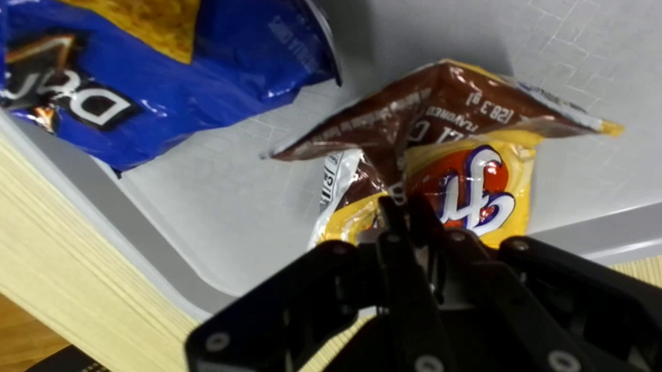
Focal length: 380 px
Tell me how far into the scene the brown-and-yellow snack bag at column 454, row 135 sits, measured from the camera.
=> 15 cm
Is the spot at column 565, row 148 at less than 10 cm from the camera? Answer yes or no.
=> no
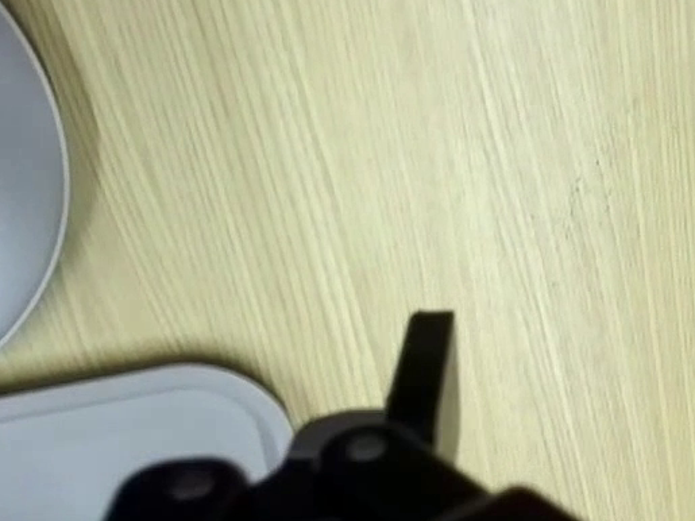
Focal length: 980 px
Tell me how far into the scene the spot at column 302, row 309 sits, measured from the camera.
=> 54 cm
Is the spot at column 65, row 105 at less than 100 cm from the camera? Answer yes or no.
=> yes
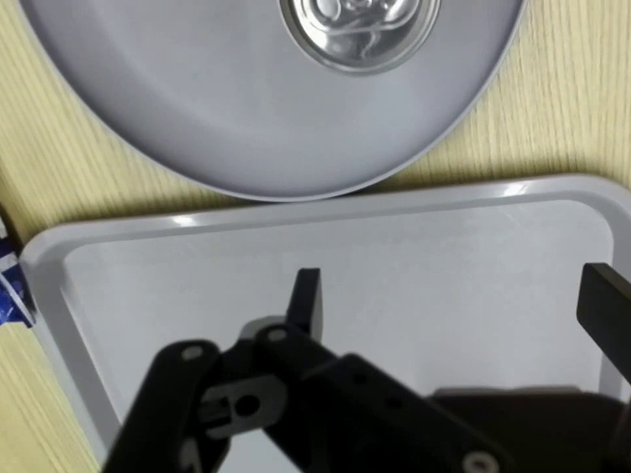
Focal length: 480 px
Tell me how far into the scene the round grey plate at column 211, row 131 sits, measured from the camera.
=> 29 cm
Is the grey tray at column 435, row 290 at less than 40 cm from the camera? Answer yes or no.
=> yes
